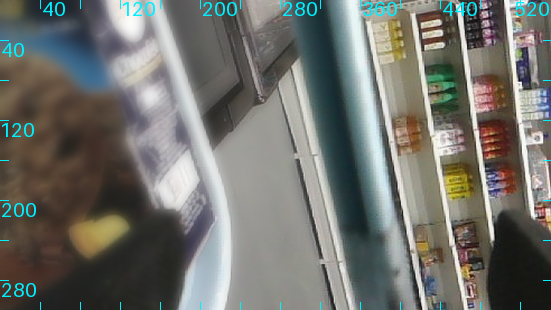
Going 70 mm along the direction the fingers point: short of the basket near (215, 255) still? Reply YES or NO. YES
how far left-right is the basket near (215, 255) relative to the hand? left by 62 mm
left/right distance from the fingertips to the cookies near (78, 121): left by 98 mm
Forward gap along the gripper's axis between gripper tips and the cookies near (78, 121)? around 93 mm
